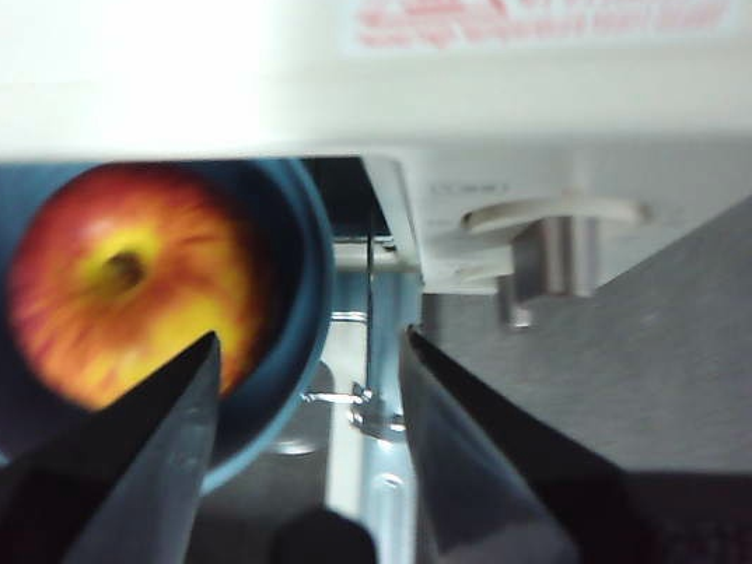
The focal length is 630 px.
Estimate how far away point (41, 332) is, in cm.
16.0
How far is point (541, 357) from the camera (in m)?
0.275
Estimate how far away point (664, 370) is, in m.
0.266
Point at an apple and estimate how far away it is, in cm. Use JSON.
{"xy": [140, 259], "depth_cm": 15.8}
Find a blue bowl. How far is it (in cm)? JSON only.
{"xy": [3, 413], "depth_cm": 17.6}
